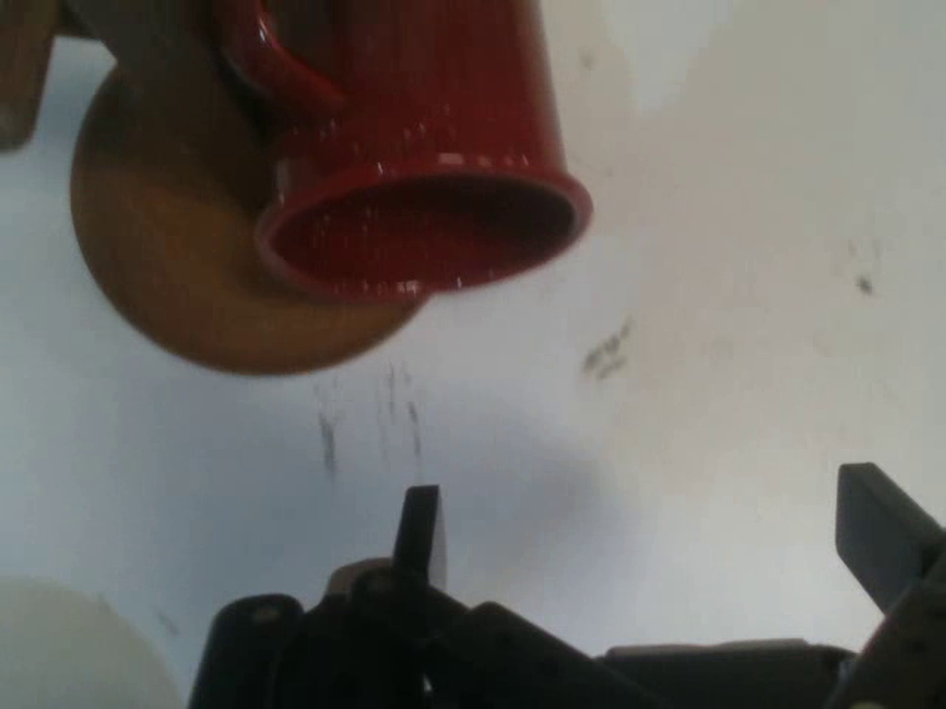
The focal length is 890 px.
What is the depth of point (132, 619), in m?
0.34
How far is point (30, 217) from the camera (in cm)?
36.0
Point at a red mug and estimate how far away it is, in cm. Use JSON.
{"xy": [382, 206], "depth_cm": 32.4}
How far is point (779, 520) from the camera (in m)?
0.35
